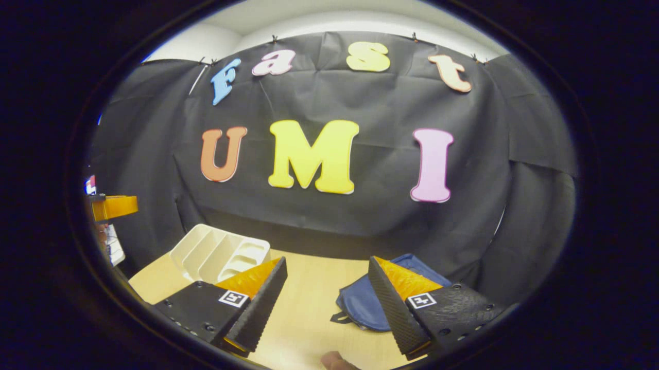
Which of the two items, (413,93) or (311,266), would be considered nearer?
(413,93)

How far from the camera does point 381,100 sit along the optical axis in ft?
1.746

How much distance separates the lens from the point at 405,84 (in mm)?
479

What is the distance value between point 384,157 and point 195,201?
94.8cm

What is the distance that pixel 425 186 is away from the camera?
0.567 metres

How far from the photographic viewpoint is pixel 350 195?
62.9 cm

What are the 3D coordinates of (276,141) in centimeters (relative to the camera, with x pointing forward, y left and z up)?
(67.0, 21.7, 29.1)

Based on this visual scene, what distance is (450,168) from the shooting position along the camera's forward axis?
52.3 cm

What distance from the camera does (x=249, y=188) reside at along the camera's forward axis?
0.731 m

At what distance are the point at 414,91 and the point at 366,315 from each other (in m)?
0.941

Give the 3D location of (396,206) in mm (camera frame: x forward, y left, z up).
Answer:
(596, -258, -23)

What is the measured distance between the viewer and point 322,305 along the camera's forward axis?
0.483 metres

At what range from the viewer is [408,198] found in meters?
0.584

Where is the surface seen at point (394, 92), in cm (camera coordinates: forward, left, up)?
(50.7, -26.7, 49.0)

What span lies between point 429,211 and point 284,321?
0.683m

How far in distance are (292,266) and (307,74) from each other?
38.41 inches

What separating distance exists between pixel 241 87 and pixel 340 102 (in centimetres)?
56.6

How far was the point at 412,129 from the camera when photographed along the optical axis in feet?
1.761

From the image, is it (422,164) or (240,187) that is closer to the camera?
(422,164)

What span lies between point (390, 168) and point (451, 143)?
292 millimetres
